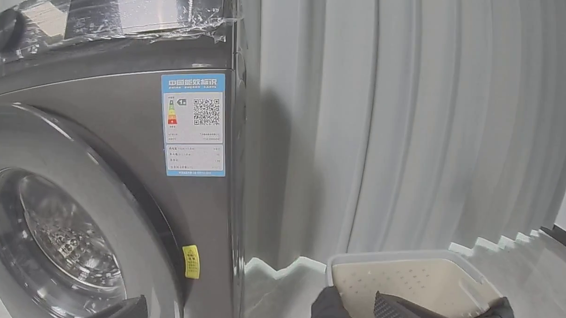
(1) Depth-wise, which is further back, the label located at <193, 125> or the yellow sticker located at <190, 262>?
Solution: the yellow sticker
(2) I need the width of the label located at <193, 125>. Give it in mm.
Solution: roughly 67 millimetres
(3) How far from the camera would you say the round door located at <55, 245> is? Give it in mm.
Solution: roughly 407 millimetres
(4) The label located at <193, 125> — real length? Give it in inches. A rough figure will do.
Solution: roughly 4 inches
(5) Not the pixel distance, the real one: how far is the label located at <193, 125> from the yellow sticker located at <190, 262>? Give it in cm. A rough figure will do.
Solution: roughly 18 centimetres
